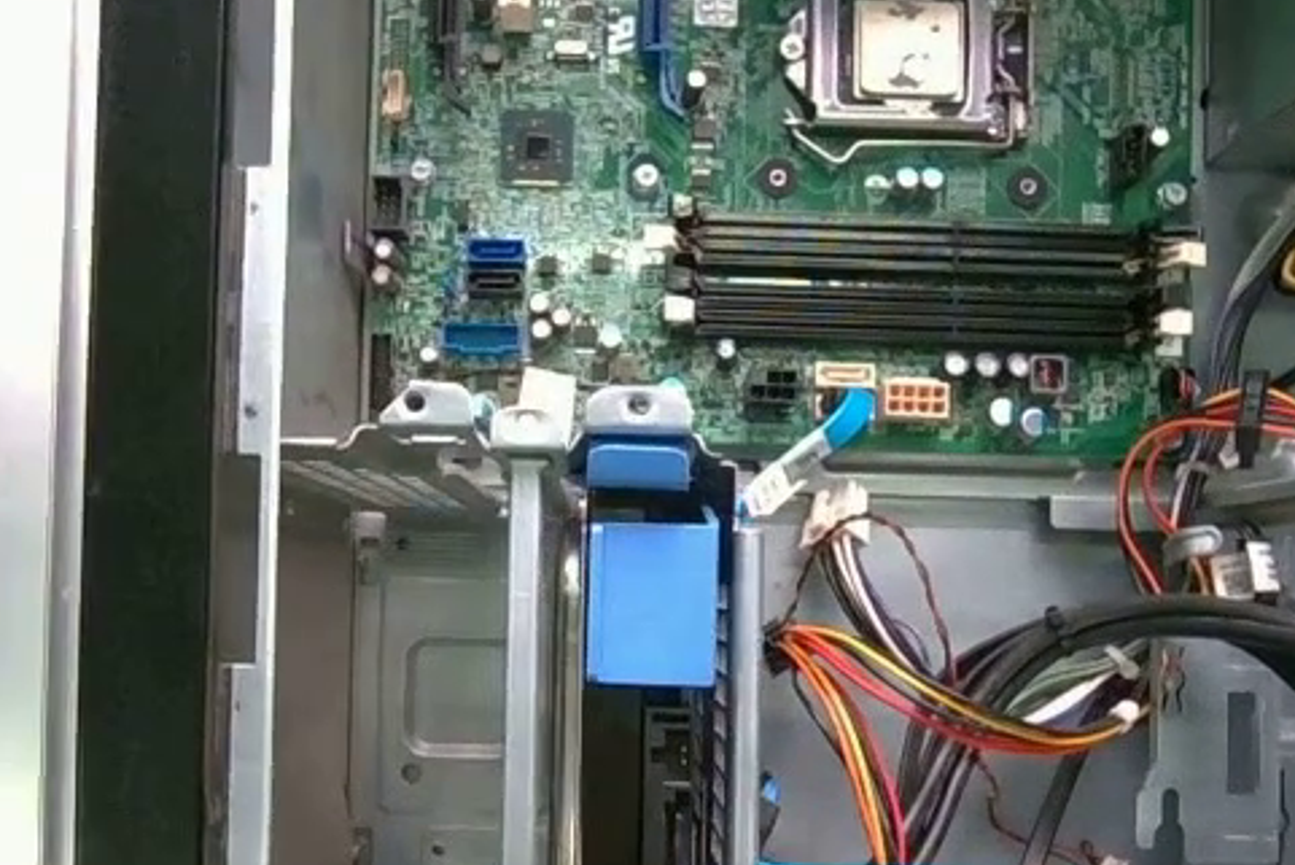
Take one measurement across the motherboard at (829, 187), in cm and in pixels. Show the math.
Real size ≈ 24.4 cm
Opposite edges: (372, 187), (1191, 187)
Size in the image = 1191 - 372 = 819 px
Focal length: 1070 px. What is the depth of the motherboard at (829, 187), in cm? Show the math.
Distance from the camera = focal length * real size / size in the image = 1070 * 24.4 / 819 = 31.9 cm
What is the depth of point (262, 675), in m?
0.163
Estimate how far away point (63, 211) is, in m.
0.332
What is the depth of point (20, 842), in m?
0.329
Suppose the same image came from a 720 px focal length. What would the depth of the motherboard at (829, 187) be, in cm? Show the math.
Distance from the camera = focal length * real size / size in the image = 720 * 24.4 / 819 = 21.5 cm
